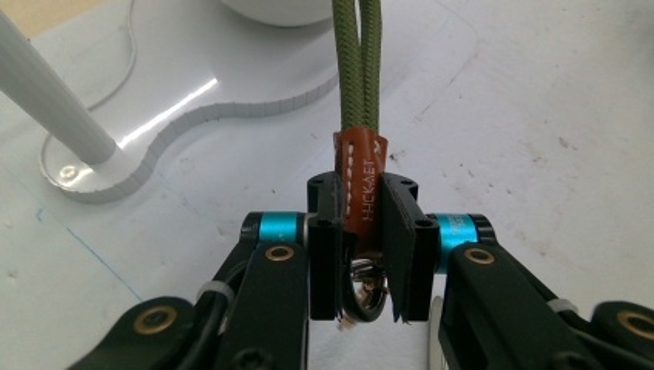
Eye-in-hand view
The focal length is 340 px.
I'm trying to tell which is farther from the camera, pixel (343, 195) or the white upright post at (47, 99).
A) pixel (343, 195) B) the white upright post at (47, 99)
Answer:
B) the white upright post at (47, 99)
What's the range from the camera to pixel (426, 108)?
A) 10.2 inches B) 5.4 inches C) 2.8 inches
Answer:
A) 10.2 inches
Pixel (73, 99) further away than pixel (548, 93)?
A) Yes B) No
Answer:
B) No
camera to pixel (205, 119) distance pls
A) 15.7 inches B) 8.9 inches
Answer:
B) 8.9 inches
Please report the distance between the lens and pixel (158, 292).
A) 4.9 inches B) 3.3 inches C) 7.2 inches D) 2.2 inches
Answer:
C) 7.2 inches
